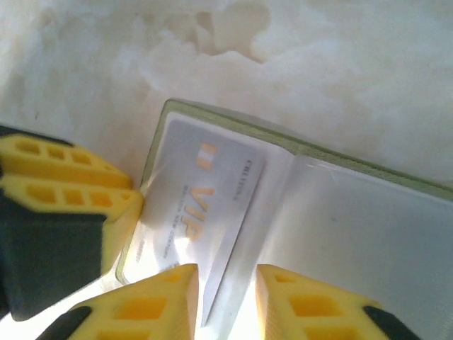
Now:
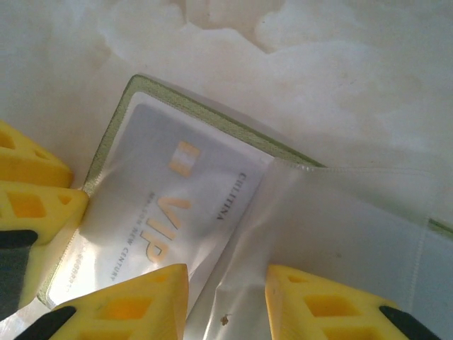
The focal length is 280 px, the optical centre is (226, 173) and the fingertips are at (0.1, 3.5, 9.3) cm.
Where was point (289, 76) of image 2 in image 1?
[281, 77]
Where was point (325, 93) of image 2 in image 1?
[311, 86]
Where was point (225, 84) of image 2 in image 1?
[232, 94]
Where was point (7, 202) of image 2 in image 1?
[88, 197]
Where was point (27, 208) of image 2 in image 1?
[100, 201]
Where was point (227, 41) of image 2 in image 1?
[230, 61]
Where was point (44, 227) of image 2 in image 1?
[111, 212]
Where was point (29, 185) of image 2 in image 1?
[101, 186]
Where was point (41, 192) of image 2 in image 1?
[109, 191]
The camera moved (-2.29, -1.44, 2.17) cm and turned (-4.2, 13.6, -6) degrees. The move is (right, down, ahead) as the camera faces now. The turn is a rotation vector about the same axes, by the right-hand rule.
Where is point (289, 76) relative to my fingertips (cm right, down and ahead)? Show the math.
Match in image 1: (281, 77)
Lens distortion: small
Without the rotation = (281, 77) rotated by (4.2, -13.6, 6) degrees = (225, 59)
Parallax in x = 225 − 289 = -64 px
Pixels from centre = 225 − 226 = -1 px
Depth = (focal length × move right − pixels from centre × move ahead) / parallax = (280 × (-2.29) − (-1) × 2.17) / (-64) = (-641.2 − (-2.17)) / (-64) = -639.03 / (-64) = 10.0 cm
Right of the camera = (x − centre x) × depth / focal length = (289 − 226) × 10.0 / 280 = 2.2 cm
Down from the camera = (y − centre y) × depth / focal length = (76 − 173) × 10.0 / 280 = -3.5 cm
Offset = (right, down, depth) − fingertips = (2.2, -3.5, 10.0) − (0.1, 3.5, 9.3) = (2.1, -7.0, 0.7) cm
Is that point where the fingertips would close? no
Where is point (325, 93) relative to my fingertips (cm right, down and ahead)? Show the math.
Match in image 1: (311, 86)
Lens distortion: small
Without the rotation = (311, 86) rotated by (4.2, -13.6, 6) degrees = (253, 73)
Parallax in x = 253 − 325 = -72 px
Pixels from centre = 253 − 226 = 27 px
Depth = (focal length × move right − pixels from centre × move ahead) / parallax = (280 × (-2.29) − 27 × 2.17) / (-72) = (-641.2 − 58.59) / (-72) = -699.79 / (-72) = 9.7 cm
Right of the camera = (x − centre x) × depth / focal length = (325 − 226) × 9.7 / 280 = 3.4 cm
Down from the camera = (y − centre y) × depth / focal length = (93 − 173) × 9.7 / 280 = -2.8 cm
Offset = (right, down, depth) − fingertips = (3.4, -2.8, 9.7) − (0.1, 3.5, 9.3) = (3.3, -6.3, 0.4) cm
Is that point where the fingertips would close? no
